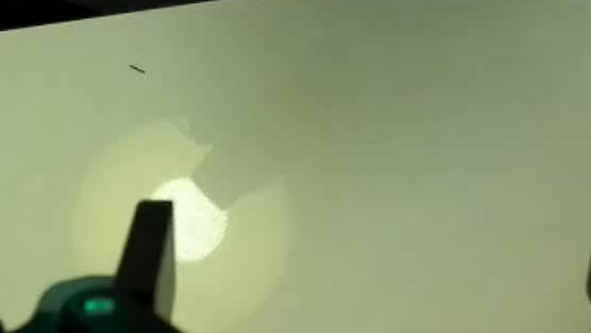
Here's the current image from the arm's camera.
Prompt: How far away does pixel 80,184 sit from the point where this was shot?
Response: 480 millimetres

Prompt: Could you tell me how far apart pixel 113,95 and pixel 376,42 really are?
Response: 166 millimetres

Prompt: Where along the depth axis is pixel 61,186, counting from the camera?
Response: 479 millimetres

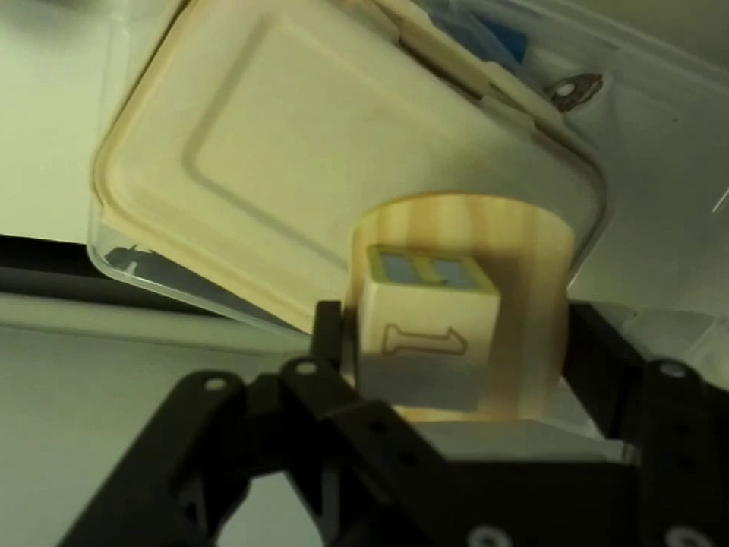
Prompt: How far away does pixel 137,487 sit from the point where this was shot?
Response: 84 millimetres

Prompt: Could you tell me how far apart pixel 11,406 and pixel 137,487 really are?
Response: 378 millimetres

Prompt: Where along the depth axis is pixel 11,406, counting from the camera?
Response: 389 millimetres

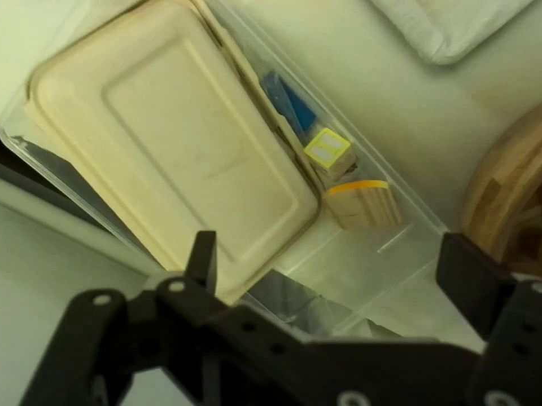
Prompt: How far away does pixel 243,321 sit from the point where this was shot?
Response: 92 millimetres

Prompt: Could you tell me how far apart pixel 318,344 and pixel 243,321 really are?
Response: 18 millimetres

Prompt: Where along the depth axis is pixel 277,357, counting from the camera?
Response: 82 millimetres

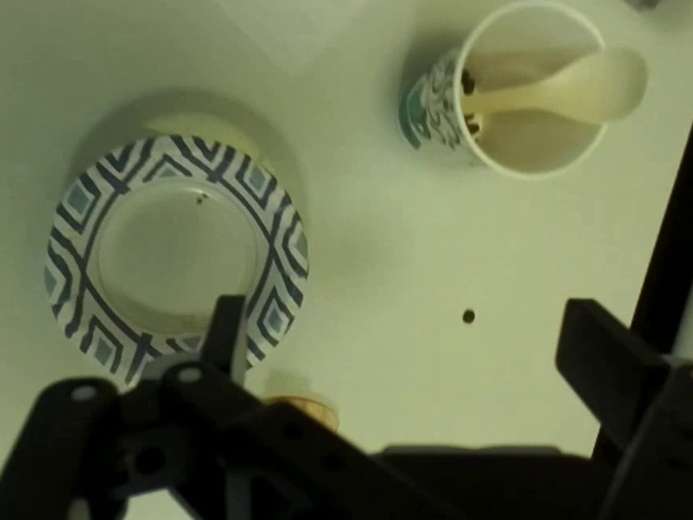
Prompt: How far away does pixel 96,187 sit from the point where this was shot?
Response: 316 millimetres

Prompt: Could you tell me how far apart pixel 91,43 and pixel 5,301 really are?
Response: 162 millimetres

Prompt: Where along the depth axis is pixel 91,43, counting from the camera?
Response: 331 millimetres

